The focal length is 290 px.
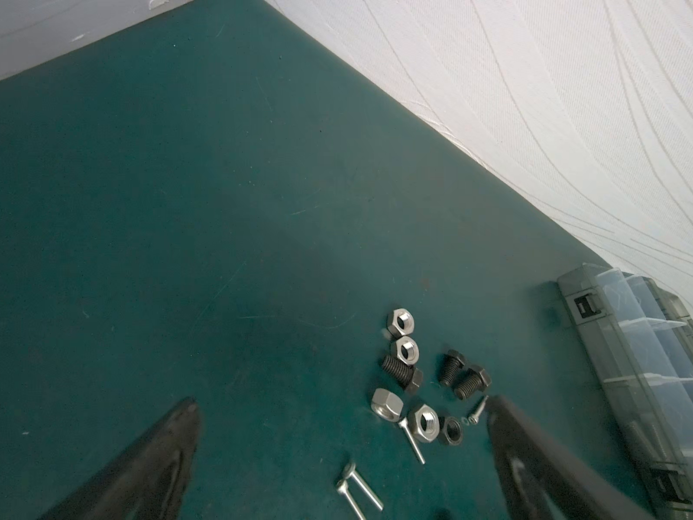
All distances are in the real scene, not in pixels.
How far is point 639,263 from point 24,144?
0.90 metres

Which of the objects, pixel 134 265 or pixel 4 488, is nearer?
pixel 4 488

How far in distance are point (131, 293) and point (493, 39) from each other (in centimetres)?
51.7

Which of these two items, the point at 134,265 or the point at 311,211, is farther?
the point at 311,211

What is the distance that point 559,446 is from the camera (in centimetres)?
7.4

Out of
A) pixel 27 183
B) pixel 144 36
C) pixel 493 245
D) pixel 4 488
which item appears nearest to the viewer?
pixel 4 488

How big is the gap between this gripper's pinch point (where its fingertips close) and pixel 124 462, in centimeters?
5.6

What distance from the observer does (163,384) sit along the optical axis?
0.624 ft

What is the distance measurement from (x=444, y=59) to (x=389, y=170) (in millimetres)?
203

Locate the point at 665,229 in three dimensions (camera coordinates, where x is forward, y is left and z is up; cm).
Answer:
(50.8, -54.7, 5.0)

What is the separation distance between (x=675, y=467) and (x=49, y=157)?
2.131ft

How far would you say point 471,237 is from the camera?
0.41 m

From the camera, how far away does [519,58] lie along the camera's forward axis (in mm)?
410

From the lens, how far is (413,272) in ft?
1.09

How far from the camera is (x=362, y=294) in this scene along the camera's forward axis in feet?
0.95

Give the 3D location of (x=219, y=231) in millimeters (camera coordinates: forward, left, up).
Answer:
(251, 111, 23)

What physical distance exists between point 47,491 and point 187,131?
26.4 cm

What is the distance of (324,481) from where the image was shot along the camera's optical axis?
8.20 inches

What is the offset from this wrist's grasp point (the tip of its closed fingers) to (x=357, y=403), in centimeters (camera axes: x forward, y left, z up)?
(14.6, -1.2, -6.1)

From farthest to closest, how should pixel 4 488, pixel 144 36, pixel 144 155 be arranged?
pixel 144 36 → pixel 144 155 → pixel 4 488

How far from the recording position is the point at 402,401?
259 mm

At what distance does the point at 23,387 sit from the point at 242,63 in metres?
0.36

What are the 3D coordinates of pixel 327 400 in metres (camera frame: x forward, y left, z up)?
(0.232, 0.016, -0.103)

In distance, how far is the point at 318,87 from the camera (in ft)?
1.33

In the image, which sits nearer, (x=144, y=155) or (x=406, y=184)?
(x=144, y=155)

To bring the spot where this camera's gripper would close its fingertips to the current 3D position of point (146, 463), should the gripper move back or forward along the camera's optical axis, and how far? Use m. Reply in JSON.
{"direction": "back", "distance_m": 0.026}

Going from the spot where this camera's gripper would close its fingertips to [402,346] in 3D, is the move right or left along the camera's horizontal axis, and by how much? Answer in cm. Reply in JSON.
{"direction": "right", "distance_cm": 5.4}
